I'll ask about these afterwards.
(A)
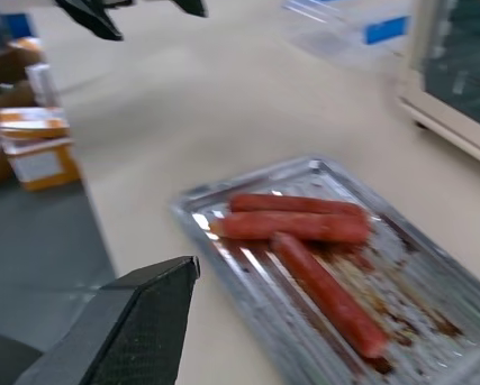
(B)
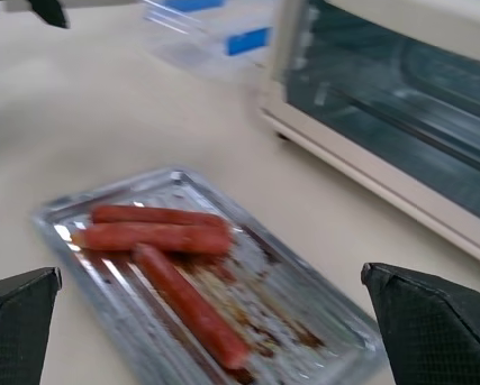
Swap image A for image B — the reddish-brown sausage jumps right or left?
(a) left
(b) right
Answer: (a)
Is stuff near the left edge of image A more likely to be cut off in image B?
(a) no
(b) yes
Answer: (b)
